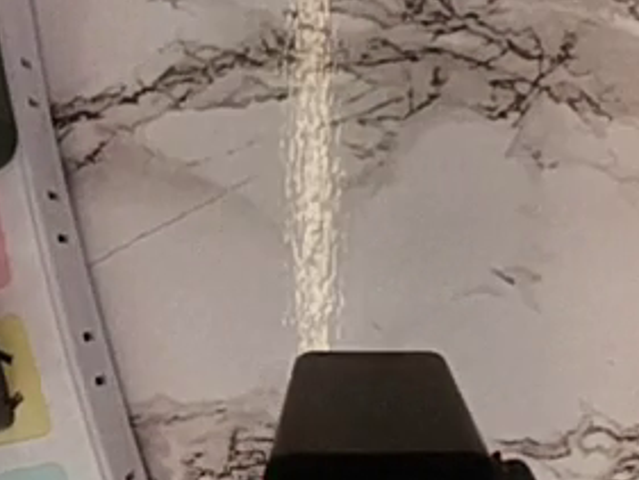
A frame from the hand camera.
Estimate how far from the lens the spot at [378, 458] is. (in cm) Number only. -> 8.5
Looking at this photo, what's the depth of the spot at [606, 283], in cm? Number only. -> 22.3
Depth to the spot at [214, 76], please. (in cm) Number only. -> 23.6
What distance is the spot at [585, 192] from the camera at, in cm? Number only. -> 22.5
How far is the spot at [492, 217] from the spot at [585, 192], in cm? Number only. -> 3.0
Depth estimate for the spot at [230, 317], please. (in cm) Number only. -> 23.1
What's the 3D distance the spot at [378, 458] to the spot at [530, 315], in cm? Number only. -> 15.0
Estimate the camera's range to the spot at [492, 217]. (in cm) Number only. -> 22.7
